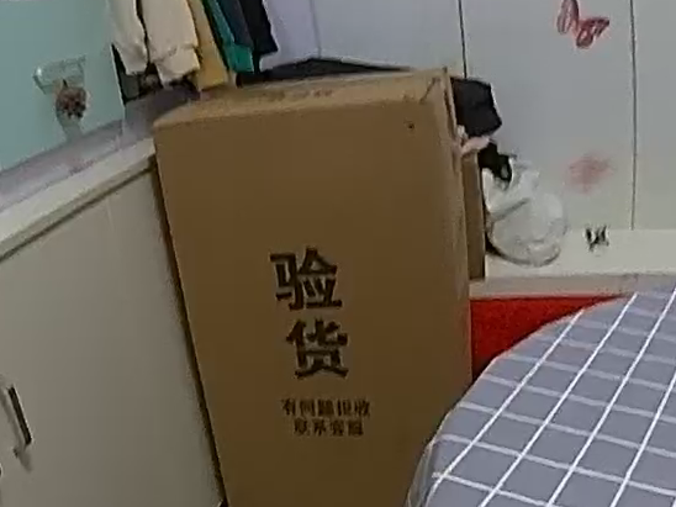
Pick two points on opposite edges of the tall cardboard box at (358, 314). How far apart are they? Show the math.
Actual span ≈ 46.0 cm
Edges: (193, 339), (467, 298)
Apparent span = √((467 - 193)² + (339 - 298)²) = 277 px
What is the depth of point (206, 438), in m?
1.41
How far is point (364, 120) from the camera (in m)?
1.04
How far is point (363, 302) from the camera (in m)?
1.18
